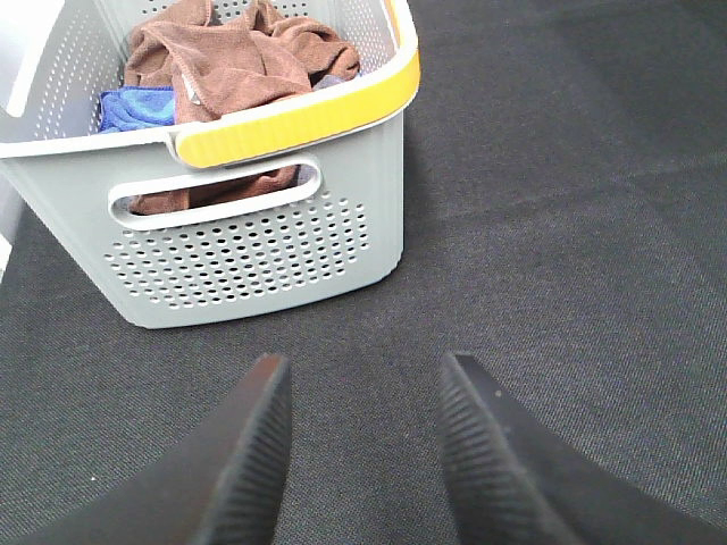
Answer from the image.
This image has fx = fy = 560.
Question: What is the depth value of the towel seen at (233, 63)? I need it in millimetres. Roughly is fine.
Answer: approximately 506 millimeters

Question: Is the grey perforated basket seen at (244, 243) nearer than 800 millimeters to the camera or not? Reply YES or NO.
Answer: YES

Question: Quick one: depth of the point at (84, 49)? I need it in millimetres. Roughly is fine.
Answer: approximately 506 millimeters

Question: Taking the point at (268, 457) as the reference, how far behind it is the blue cloth seen at (134, 108) in depth? I need it in millimetres. Roughly is fine.
Answer: approximately 394 millimeters

Question: Of the point at (459, 150) and the point at (623, 253), which lies nearer to the camera?
Answer: the point at (623, 253)

Question: closest to cam between the point at (292, 173) and the point at (553, 253)?
Answer: the point at (292, 173)

Question: Distance, the point at (459, 150) to the grey perforated basket seen at (244, 243)? I need it in millimetres. Roughly is fine.
Answer: approximately 268 millimeters

Question: what is distance of the point at (651, 316) to the camera
I need it in millimetres. Roughly is fine.
Answer: approximately 409 millimeters

